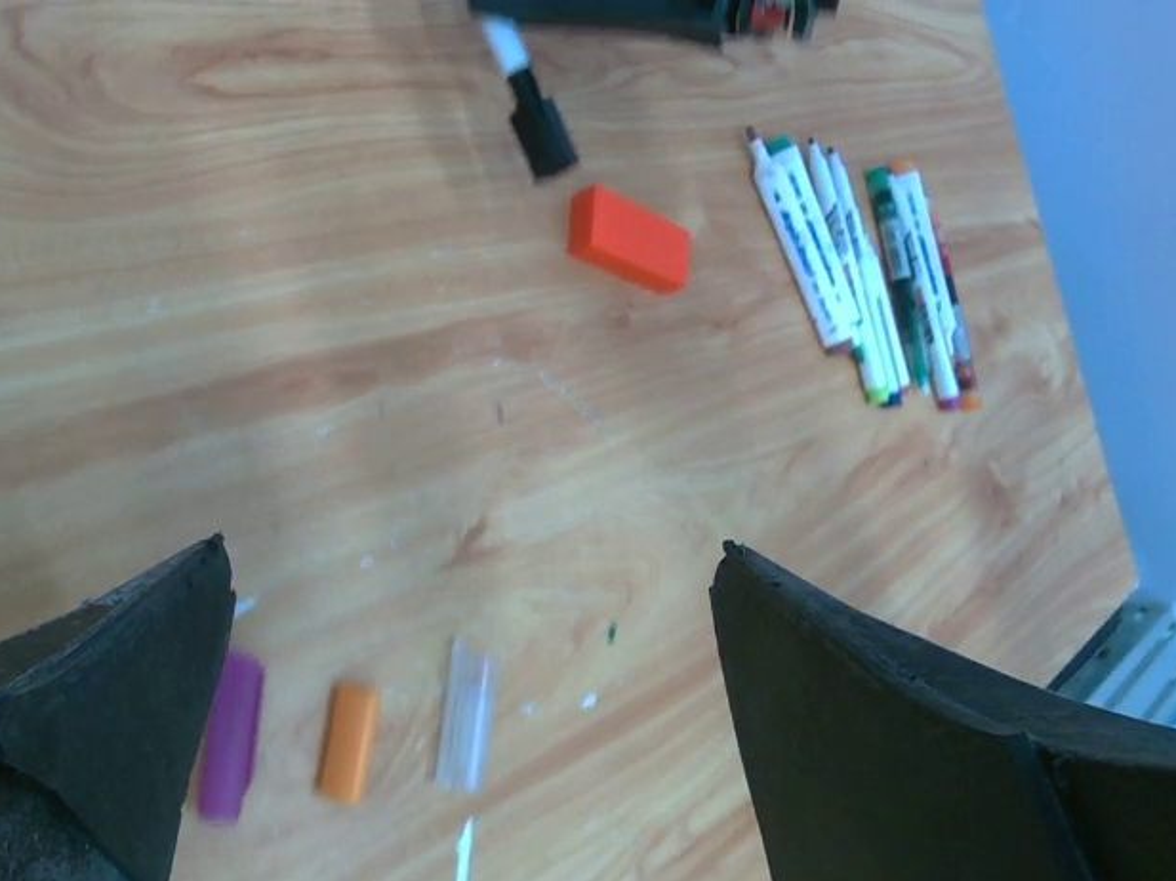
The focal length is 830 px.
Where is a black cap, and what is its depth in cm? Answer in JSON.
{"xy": [536, 119], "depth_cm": 25.4}
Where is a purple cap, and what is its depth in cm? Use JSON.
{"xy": [239, 696], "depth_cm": 20.9}
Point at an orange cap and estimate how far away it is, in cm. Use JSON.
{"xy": [351, 723], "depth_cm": 22.6}
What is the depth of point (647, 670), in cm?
30.0
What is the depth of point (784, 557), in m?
0.350
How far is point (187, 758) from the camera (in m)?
0.126
